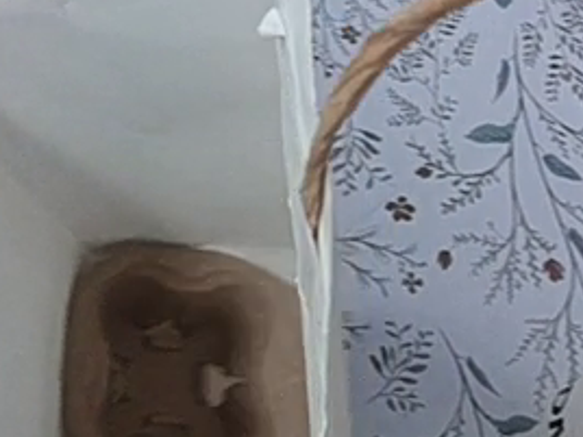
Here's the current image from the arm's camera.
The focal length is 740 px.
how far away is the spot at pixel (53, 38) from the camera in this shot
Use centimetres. roughly 19.9 cm
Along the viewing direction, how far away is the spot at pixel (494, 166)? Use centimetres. roughly 46.2 cm
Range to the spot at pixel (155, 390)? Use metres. roughly 0.315 m
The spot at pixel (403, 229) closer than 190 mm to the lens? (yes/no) no
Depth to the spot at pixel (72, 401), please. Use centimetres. roughly 30.0 cm
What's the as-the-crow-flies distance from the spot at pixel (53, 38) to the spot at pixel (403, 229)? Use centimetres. roughly 27.3 cm
